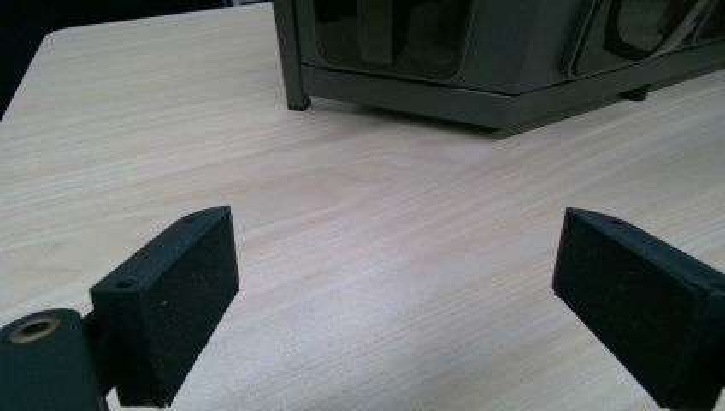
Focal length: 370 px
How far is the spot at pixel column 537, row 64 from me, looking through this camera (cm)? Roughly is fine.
~18 cm
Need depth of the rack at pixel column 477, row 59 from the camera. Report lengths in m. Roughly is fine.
~0.18 m
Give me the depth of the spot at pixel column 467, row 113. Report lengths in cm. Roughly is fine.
~20 cm
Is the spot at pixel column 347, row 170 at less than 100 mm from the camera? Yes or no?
no
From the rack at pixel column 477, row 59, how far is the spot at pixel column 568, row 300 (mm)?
~129 mm
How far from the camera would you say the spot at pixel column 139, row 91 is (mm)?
~258 mm
